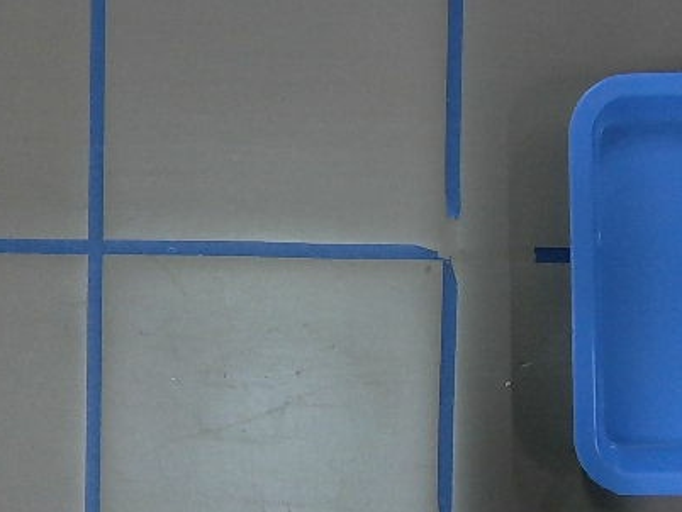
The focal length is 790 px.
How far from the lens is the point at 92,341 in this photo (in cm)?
56.1

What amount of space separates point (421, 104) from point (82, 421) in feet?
1.047

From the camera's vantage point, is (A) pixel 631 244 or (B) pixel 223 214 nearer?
(A) pixel 631 244

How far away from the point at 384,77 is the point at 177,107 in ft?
0.467

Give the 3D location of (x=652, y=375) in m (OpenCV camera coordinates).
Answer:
(0.209, 0.081, 0.512)

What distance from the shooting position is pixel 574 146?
486 millimetres

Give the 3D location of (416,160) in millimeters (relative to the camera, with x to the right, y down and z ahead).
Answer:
(51, -65, 530)

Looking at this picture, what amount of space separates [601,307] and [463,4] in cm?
22.4

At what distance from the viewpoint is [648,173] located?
50.9 centimetres

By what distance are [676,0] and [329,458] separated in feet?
1.270

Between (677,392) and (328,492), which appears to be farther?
(328,492)

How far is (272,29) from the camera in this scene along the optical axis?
54.0 cm

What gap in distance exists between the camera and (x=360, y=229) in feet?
1.758

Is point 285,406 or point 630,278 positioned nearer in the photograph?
point 630,278

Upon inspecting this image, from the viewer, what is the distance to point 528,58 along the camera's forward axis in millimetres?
519

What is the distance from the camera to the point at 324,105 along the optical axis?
53.7 centimetres

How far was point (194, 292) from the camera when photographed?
0.551 meters

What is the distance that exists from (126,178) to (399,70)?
7.89 inches

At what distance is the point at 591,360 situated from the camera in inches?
19.15

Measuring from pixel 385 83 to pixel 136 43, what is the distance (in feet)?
0.564

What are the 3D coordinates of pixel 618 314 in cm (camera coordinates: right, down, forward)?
(18.6, 3.9, 51.4)
